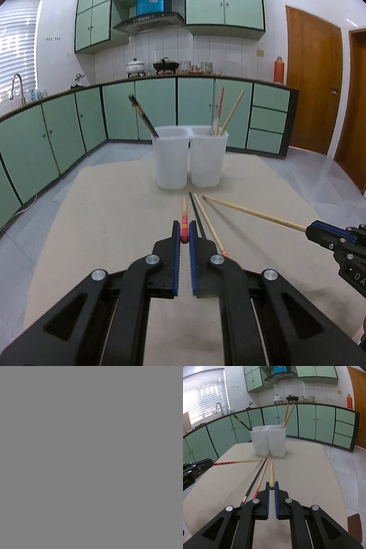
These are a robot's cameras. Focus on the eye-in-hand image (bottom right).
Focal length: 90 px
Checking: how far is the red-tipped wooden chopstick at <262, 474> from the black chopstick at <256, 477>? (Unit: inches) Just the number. 0.9
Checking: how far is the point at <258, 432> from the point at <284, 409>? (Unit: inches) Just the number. 62.1
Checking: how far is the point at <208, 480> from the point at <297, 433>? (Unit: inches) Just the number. 68.8
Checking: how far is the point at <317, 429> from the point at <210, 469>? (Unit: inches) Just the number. 65.1
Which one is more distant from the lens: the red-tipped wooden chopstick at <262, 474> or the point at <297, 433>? point at <297, 433>
